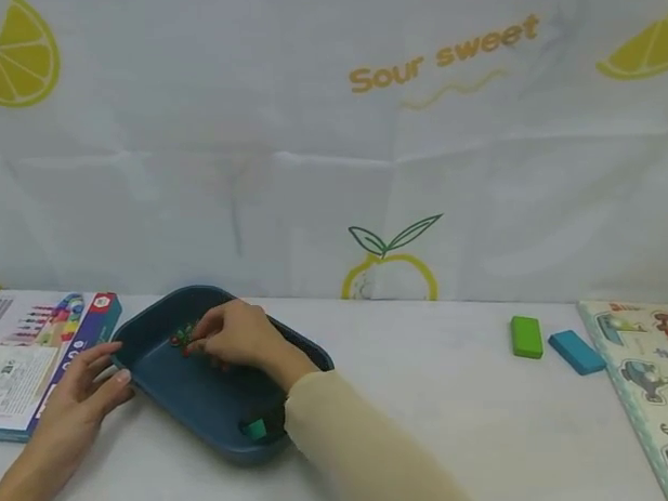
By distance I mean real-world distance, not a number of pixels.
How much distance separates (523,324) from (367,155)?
0.320m

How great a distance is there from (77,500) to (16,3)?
0.519 meters

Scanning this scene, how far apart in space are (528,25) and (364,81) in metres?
0.146

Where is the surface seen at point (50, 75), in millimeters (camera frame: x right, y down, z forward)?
(-277, -191, 473)

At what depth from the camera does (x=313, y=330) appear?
0.677 meters

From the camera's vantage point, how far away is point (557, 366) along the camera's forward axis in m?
0.623

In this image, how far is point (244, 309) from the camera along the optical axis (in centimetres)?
55.5

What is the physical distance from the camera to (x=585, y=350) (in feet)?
2.101

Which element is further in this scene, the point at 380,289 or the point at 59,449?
the point at 380,289

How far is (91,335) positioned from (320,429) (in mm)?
348

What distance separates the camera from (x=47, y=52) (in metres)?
0.458

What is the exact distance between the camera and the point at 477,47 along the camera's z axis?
1.580 feet

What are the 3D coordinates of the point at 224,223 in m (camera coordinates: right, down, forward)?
(-0.136, -0.037, 0.617)

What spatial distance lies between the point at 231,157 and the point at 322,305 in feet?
0.903

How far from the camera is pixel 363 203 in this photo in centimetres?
58.5

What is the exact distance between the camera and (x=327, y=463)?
39.2 cm

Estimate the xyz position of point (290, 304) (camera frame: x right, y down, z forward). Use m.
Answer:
(-0.063, 0.086, 0.710)

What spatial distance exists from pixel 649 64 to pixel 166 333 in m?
0.606

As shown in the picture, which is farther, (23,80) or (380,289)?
(380,289)

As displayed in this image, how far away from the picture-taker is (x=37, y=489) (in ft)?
1.338
